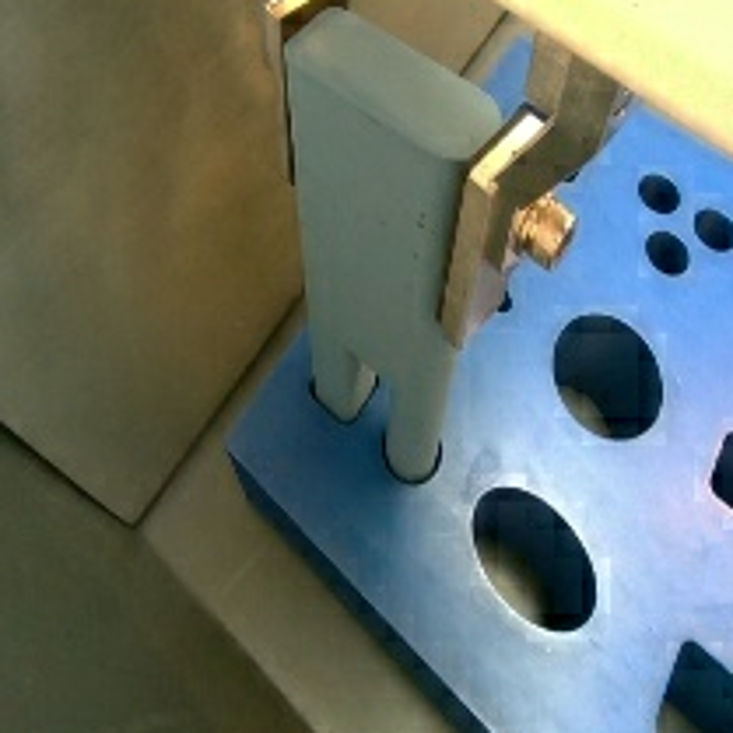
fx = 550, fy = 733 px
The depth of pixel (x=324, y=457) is 0.206 m.
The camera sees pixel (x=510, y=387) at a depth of 0.218 m.
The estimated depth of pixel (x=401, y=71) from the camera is 0.120 m.
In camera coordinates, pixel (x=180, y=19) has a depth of 0.233 m.
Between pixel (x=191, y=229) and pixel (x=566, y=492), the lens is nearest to pixel (x=566, y=492).
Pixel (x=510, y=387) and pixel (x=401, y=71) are 0.123 m apart.
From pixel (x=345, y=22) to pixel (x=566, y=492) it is 0.145 m.
